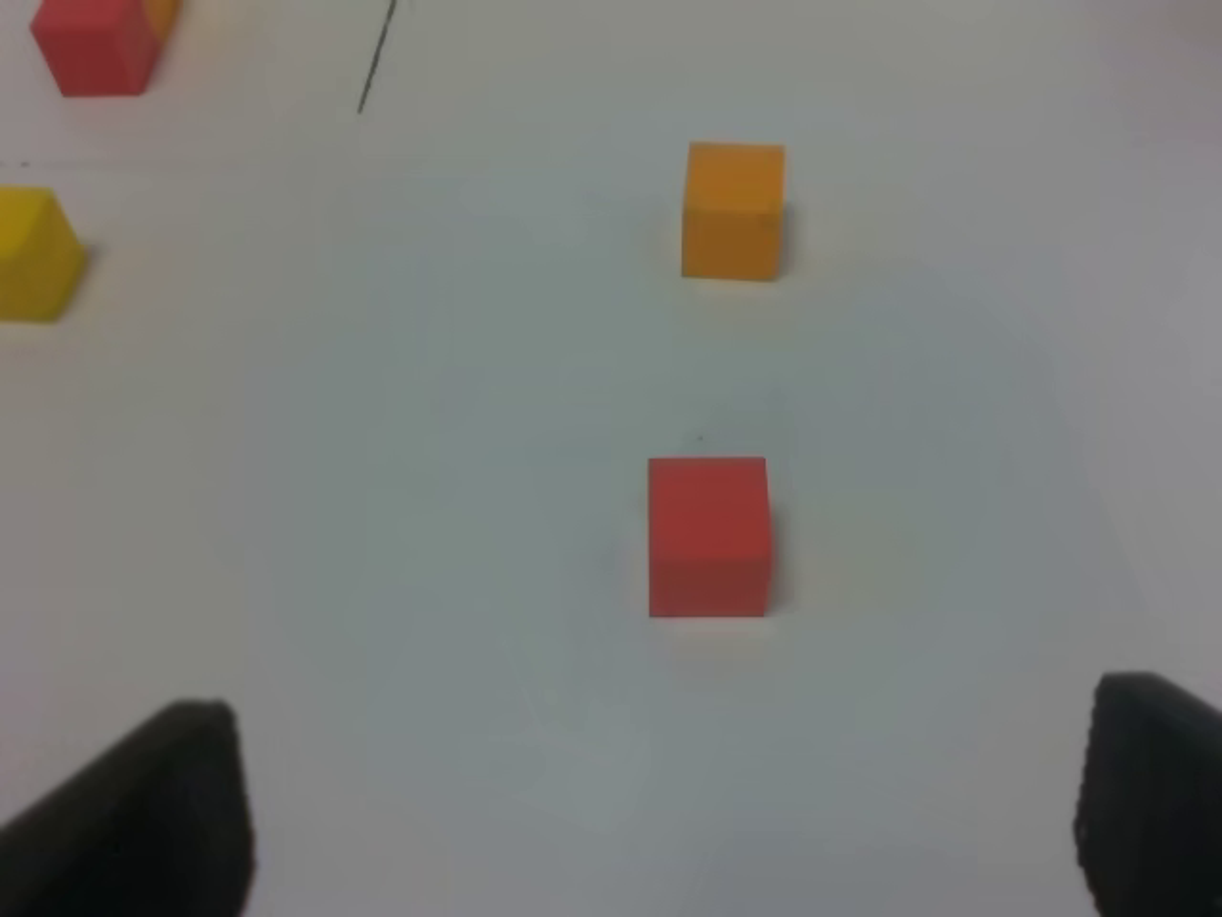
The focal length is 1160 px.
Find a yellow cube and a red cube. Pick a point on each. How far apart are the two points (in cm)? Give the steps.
Yellow cube: pixel (41, 249), depth ≈ 47.8 cm
Red cube: pixel (711, 516), depth ≈ 37.6 cm
Difference across the image ≈ 28.4 cm
Depth difference = 47.8 - 37.6 = 10.2 cm
Distance = √(difference across the image² + depth difference²) = √(28.4² + 10.2²) = 30.2 cm
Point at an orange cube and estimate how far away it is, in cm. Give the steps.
Position in the image: (736, 180)
Edge pixels: (730, 277), (736, 143)
Apparent size = √((736 - 730)² + (277 - 143)²) = 134 px
Actual size ≈ 5.6 cm
Depth = focal length × actual size / apparent size = 1160 × 5.6 / 134 = 48.5 cm
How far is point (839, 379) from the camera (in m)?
0.47
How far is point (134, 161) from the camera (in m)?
0.55
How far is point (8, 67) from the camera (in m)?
0.59
